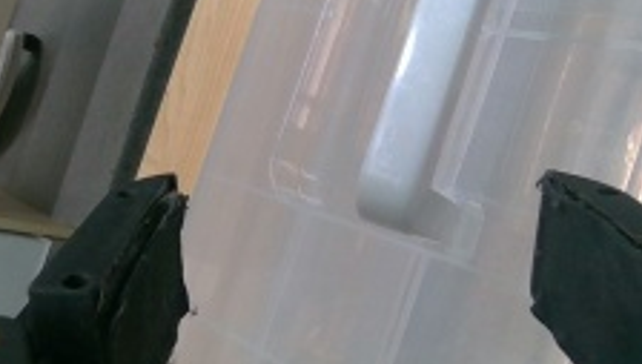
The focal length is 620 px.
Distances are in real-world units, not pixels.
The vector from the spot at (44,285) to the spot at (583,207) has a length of 3 inches.
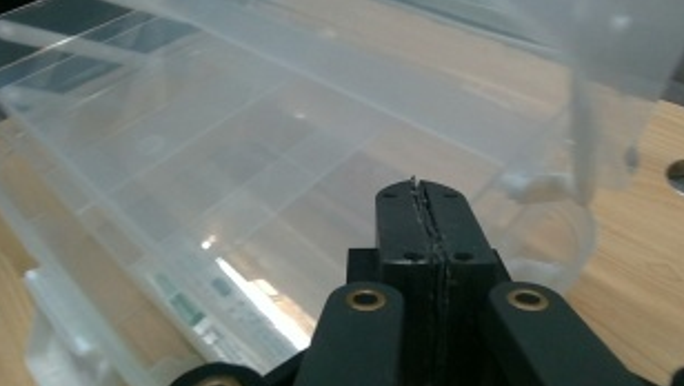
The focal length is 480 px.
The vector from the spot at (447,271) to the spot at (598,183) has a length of 12 inches.
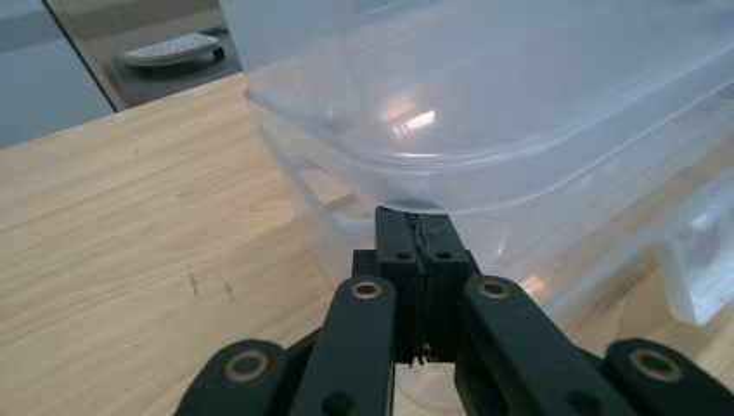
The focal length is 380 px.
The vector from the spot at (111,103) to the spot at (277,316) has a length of 52 inches.
